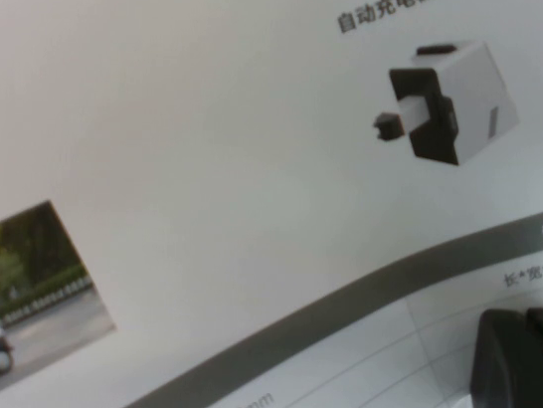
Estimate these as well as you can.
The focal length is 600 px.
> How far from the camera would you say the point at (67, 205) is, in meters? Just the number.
0.095
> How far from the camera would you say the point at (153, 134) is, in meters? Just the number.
0.095
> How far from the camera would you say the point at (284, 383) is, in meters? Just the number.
0.108
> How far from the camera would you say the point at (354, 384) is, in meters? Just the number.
0.111
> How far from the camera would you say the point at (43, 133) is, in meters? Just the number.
0.092
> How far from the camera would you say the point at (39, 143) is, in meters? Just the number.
0.092
